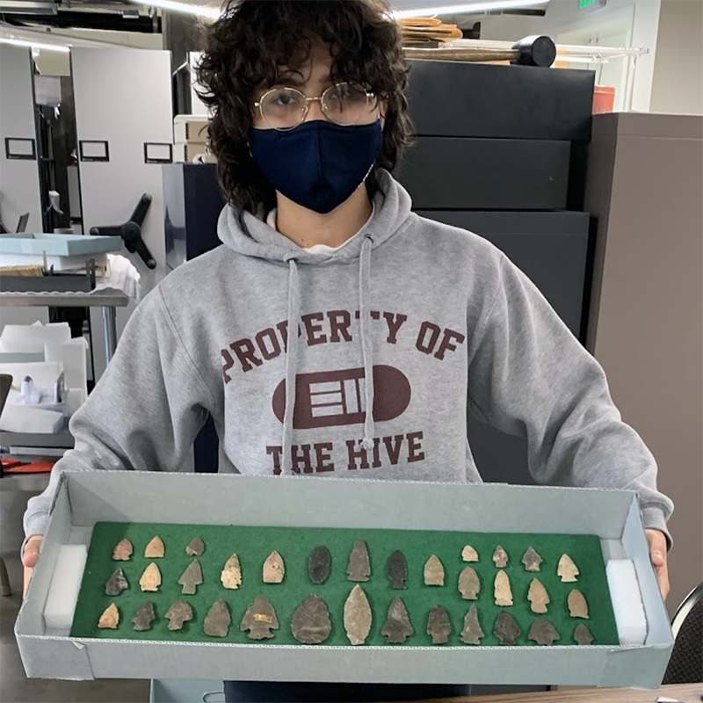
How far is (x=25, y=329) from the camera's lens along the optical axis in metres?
2.65

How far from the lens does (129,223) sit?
4.54 m

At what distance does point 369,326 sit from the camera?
3.24 feet

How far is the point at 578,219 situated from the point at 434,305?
883 millimetres

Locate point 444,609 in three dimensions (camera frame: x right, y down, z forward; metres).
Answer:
(0.10, 0.28, 0.76)

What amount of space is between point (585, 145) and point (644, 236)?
0.88 ft

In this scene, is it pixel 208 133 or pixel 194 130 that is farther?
pixel 194 130

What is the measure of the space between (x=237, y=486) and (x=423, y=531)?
0.22 meters

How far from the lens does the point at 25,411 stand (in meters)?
2.47

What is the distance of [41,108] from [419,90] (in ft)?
14.0

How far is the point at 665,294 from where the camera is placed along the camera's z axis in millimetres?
1764

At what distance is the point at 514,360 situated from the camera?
1037 millimetres

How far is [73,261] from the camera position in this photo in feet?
8.27

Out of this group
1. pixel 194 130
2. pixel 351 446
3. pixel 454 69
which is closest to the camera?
pixel 351 446

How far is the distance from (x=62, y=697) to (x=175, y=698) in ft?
2.29

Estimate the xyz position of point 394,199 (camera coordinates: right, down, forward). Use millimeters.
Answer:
(65, -229, 1062)

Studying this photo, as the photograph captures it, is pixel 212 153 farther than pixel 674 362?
No

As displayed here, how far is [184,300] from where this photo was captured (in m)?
1.00

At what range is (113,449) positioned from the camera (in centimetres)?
99

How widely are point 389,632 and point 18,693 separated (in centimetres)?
199

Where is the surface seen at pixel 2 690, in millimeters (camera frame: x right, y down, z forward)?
(-1101, 1068, 2211)

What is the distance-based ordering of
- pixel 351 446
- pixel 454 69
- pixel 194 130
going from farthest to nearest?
pixel 194 130
pixel 454 69
pixel 351 446

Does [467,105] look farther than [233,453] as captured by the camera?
Yes
